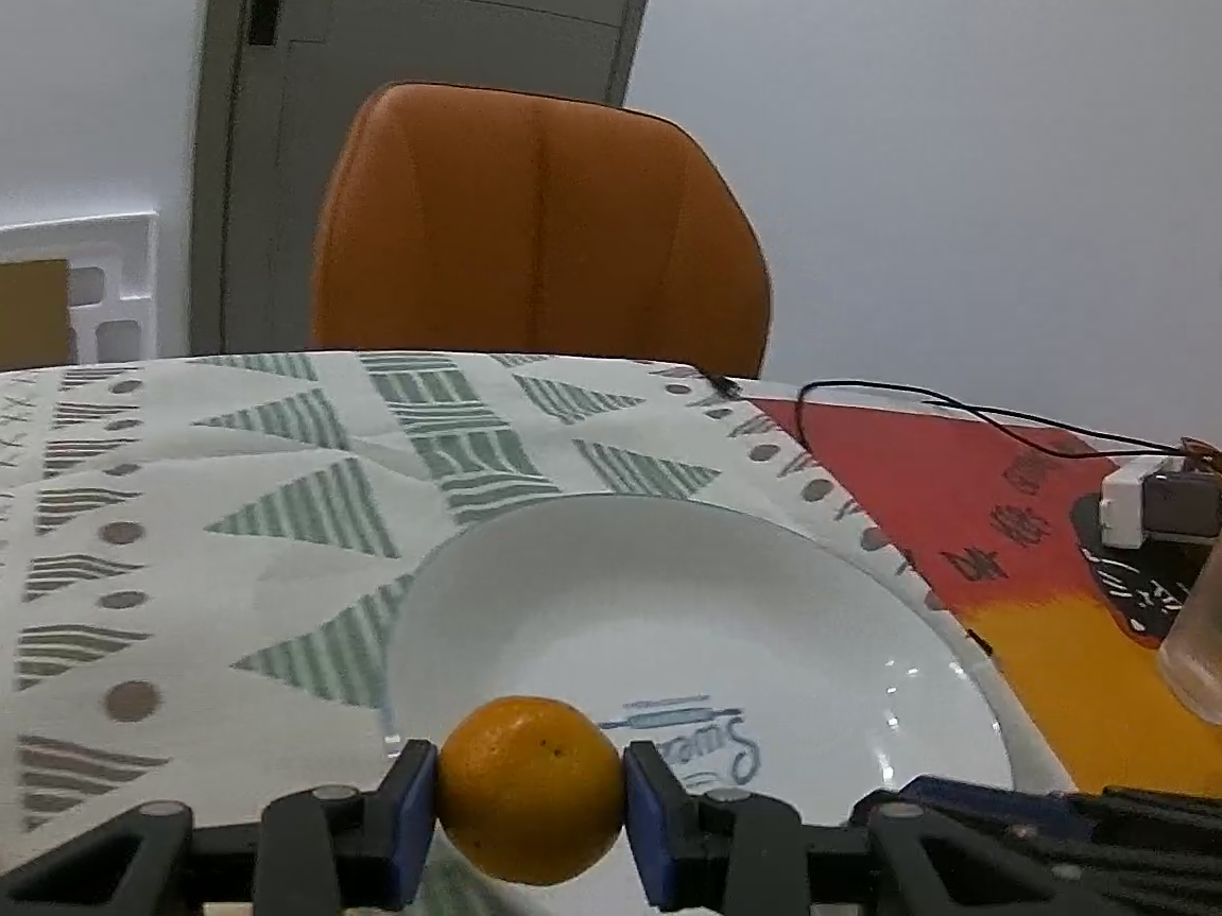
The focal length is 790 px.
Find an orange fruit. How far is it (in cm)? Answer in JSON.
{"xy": [532, 780], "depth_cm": 13.0}
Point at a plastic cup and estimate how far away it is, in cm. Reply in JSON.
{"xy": [1210, 632], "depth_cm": 32.7}
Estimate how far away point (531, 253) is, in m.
0.713
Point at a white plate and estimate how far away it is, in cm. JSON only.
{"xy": [703, 632], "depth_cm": 29.2}
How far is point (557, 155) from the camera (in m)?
0.687
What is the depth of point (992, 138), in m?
0.734
